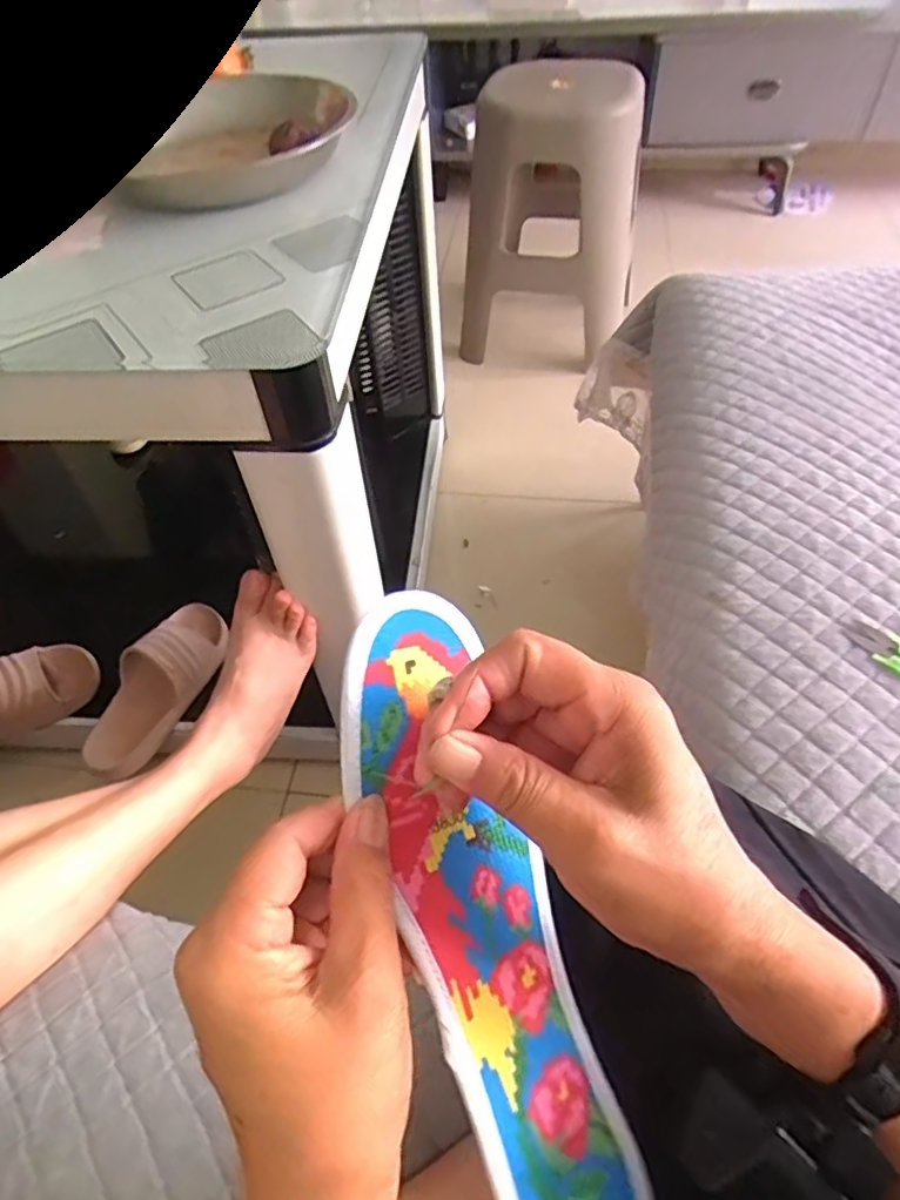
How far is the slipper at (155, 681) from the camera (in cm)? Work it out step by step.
Edge pixels: (210, 607), (90, 770)
Actual size across the view ≈ 26.3 cm
Size in pixels = √((210 − 90)² + (770 − 607)²) = 202 px
Focal length ≈ 670 px
Distance from the camera = focal length × actual size ÷ size in pixels = 670 × 26.3 ÷ 202 = 87.2 cm
